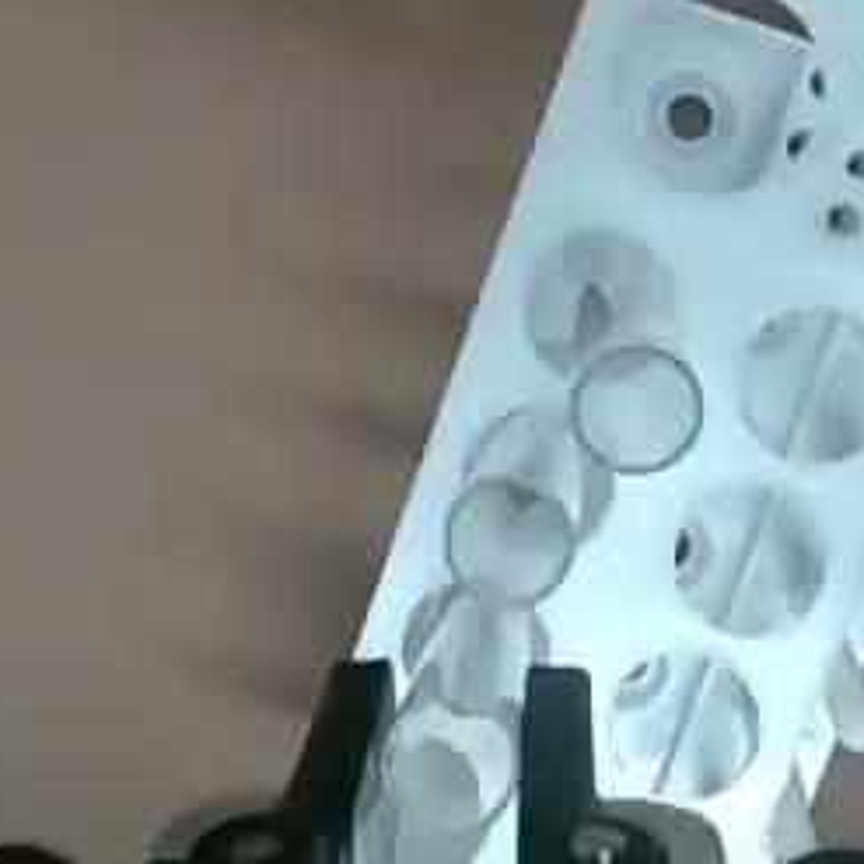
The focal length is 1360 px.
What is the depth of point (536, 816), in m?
0.12
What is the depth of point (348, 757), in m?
0.13
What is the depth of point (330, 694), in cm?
13.9
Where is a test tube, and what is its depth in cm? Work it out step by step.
Location: (634, 404)
Edge pixels: (571, 411), (701, 411)
Size in pixels = 701 − 571 = 130 px
True size ≈ 1.7 cm
Distance from the camera = focal length × true size ÷ size in pixels = 1360 × 1.7 ÷ 130 = 17.8 cm
